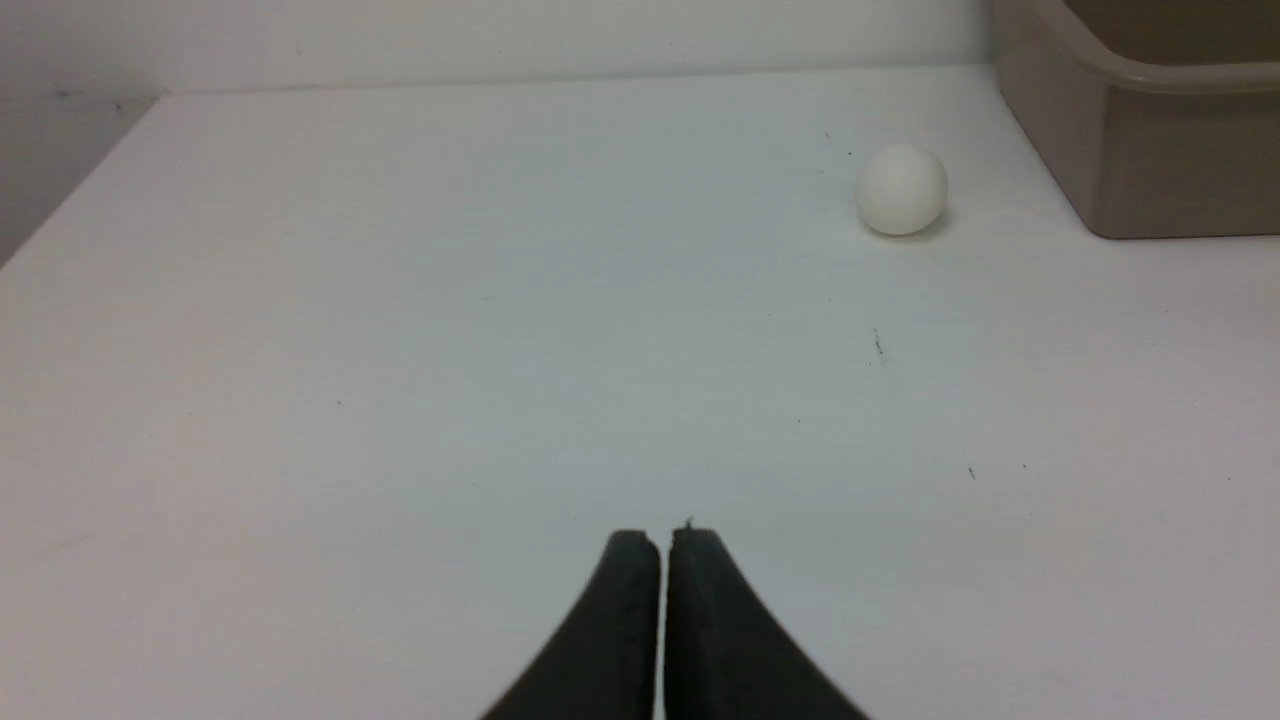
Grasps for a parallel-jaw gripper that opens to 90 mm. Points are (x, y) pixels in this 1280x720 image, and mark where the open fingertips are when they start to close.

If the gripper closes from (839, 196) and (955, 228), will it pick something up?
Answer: Yes

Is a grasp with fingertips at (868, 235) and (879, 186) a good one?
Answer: Yes

